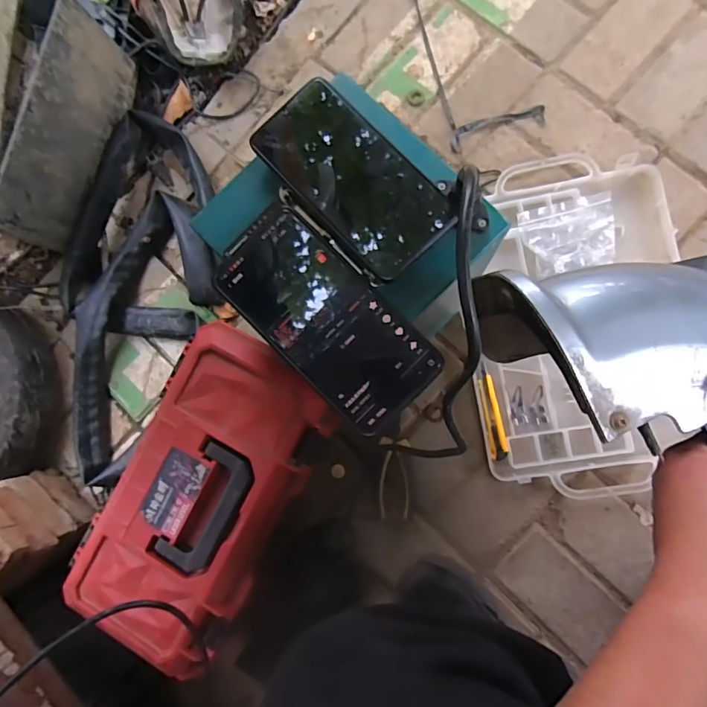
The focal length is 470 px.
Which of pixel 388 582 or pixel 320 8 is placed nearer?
pixel 388 582

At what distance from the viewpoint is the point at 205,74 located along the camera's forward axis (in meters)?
0.78

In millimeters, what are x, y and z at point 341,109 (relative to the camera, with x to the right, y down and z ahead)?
(-8, -174, 333)

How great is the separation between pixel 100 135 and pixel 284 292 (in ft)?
1.89

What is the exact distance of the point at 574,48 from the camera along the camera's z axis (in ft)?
2.23

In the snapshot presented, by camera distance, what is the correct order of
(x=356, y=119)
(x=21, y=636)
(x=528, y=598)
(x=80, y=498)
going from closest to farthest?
(x=356, y=119)
(x=21, y=636)
(x=528, y=598)
(x=80, y=498)

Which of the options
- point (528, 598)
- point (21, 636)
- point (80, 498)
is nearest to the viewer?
point (21, 636)

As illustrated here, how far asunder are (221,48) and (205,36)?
30 millimetres

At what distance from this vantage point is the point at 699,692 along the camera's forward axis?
8.78 inches

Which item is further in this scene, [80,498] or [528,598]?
[80,498]

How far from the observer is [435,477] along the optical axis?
0.64 meters

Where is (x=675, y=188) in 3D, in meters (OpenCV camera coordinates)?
(0.447, -0.229, 0.648)

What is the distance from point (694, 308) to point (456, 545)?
0.46 m

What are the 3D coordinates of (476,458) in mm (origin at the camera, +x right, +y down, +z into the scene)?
(169, 144, 642)

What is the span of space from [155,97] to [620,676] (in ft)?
3.10

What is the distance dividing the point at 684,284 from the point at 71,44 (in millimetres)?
750

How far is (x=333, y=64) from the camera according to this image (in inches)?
28.95

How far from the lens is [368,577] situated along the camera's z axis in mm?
624

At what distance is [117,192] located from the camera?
29.26 inches

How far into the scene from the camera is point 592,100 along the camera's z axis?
670mm

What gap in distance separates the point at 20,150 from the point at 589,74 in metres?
0.78

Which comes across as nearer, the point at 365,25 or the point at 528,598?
the point at 528,598

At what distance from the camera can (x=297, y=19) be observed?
75.6 centimetres
